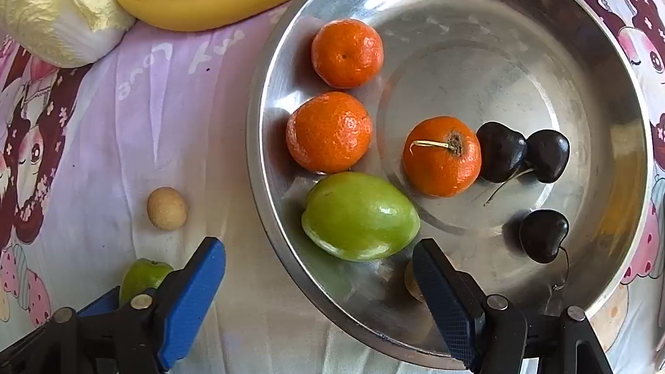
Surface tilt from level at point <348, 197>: 8°
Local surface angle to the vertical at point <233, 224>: 90°
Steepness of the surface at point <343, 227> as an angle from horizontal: 13°
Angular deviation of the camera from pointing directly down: 9°
